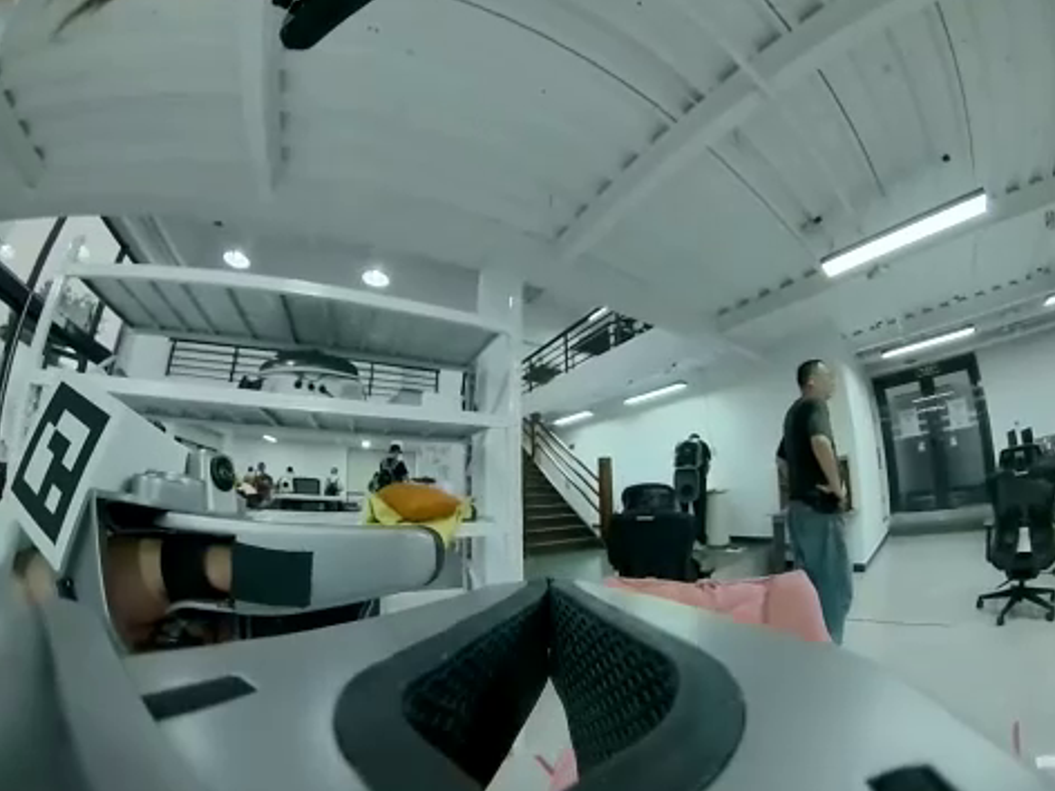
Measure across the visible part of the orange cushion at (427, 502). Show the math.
True size ≈ 25.1 cm
Opposite edges: (387, 502), (459, 502)
Apparent size = 459 - 387 = 72 px
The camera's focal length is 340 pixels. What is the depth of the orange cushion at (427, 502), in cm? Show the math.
Depth = focal length * true size / apparent size = 340 * 25.1 / 72 = 118.5 cm
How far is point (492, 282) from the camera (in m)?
2.061
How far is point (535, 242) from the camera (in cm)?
224.7
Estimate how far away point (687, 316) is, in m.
3.139
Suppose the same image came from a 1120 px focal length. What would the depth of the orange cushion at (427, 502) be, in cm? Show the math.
Depth = focal length * true size / apparent size = 1120 * 25.1 / 72 = 390.4 cm
